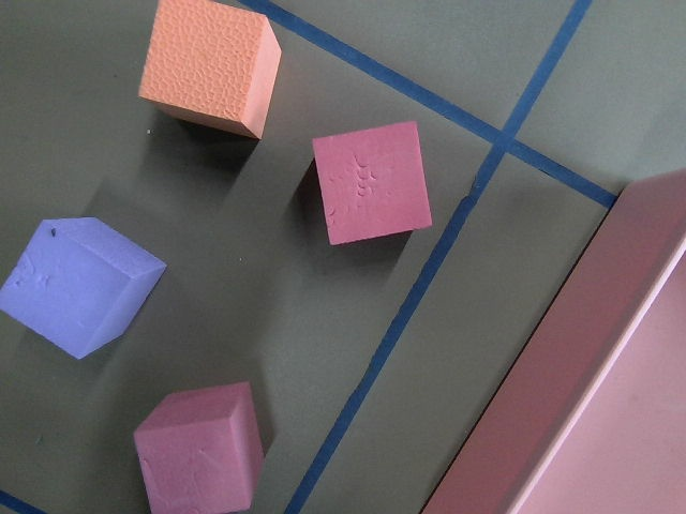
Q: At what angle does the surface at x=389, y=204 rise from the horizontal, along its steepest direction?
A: 1 deg
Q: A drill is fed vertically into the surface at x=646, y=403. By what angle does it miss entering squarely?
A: 0 deg
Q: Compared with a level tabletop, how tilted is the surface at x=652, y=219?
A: 86 deg
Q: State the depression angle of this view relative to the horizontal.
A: 84 deg
